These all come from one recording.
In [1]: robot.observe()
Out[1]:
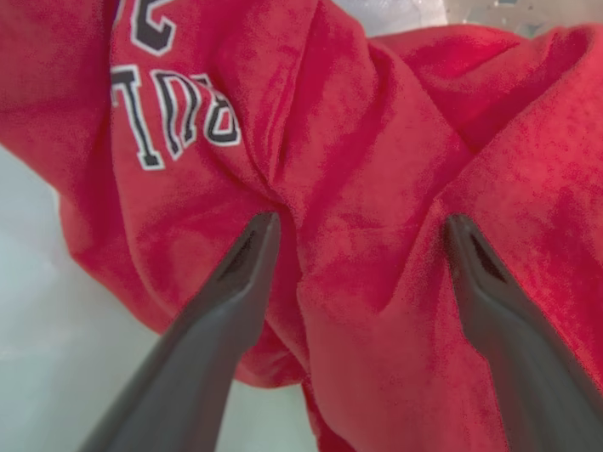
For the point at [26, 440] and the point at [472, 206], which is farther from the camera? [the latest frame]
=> point at [26, 440]
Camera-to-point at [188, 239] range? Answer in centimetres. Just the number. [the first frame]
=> 11.6
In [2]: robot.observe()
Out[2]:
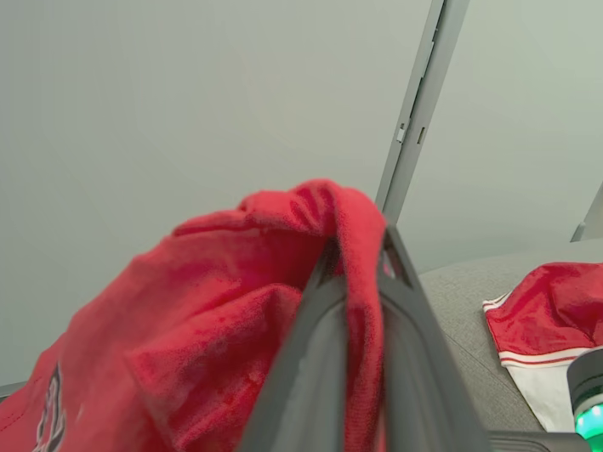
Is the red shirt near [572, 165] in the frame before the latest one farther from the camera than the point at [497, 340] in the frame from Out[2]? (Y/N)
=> N
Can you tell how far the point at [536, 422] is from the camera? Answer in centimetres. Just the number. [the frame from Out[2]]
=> 38.9
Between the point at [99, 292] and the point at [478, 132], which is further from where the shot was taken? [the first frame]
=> point at [99, 292]
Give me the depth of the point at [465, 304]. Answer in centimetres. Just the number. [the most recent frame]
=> 51.7
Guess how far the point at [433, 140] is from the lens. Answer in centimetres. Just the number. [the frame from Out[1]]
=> 10.5
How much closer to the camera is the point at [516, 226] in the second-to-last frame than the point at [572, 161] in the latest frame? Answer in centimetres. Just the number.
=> 105.0
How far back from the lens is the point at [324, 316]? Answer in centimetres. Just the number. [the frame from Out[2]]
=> 7.5
